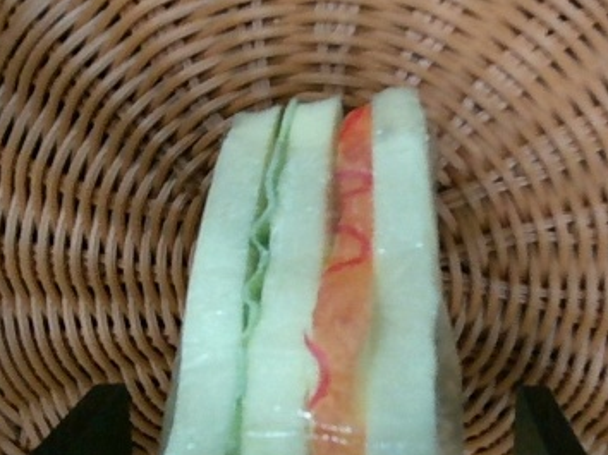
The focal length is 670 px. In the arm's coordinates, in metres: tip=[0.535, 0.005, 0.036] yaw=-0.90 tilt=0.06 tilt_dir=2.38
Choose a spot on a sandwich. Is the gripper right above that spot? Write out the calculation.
Sandwich: pixel (313, 349)
Spot straight below the gripper: (327, 397)
Offset right in the picture ≈ 0.003 m
Offset up in the picture ≈ 0.030 m
Picture right, in the arm's axes = (cos(yaw), sin(yaw)) = (cos(-0.90), sin(-0.90)) = (0.622, -0.783)
Picture up, in the arm's axes = (-sin(yaw), cos(yaw)) = (0.783, 0.622)
Move = offset right × picture right + offset up × picture up = 0.003 × (0.622, -0.783) + 0.030 × (0.783, 0.622) = (0.025, 0.016) m
Target = tip + move = (0.535, 0.005) + (0.025, 0.016) = (0.560, 0.021) m
Length of the move = √(0.025² + 0.016²) = 0.030 m
Lined up (within 0.02 m)? 0.030 ≥ 0.02, so no
